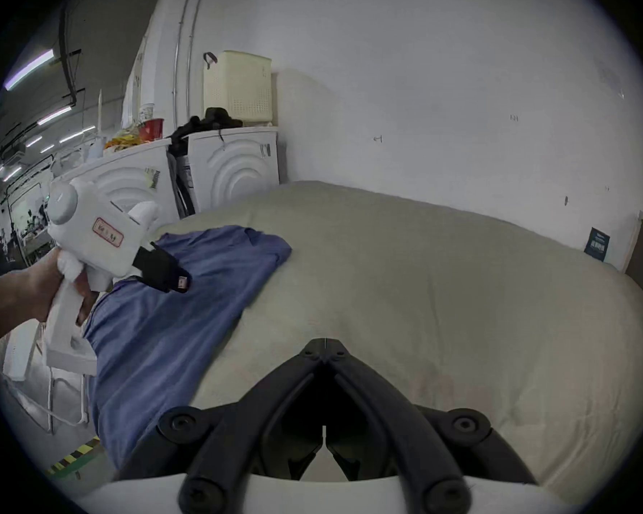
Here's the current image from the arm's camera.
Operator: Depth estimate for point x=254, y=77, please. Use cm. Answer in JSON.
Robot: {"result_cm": 84.9}
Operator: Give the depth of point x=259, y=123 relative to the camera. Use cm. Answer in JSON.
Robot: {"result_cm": 103.6}
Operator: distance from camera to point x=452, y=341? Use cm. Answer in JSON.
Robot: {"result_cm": 21.6}
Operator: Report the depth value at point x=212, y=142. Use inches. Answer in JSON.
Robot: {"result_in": 30.3}
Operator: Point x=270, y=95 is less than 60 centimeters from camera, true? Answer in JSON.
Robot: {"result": false}
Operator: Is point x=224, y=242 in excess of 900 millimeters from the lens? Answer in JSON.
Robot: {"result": false}
